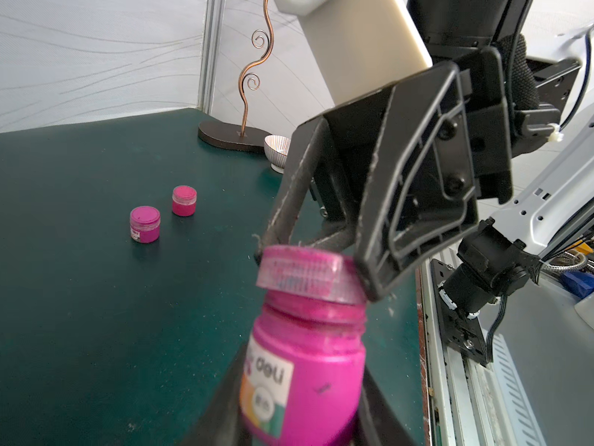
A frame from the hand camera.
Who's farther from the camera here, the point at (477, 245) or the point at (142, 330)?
the point at (477, 245)

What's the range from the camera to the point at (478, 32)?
around 13.1 centimeters

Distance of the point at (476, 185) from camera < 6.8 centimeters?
no

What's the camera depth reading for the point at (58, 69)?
around 43.5 centimeters

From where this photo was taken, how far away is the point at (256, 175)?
around 56.2 centimeters

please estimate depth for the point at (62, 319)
around 23.6 centimeters

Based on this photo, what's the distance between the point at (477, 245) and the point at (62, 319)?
around 51.8 centimeters

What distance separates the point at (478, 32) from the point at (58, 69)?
around 61.8 centimeters

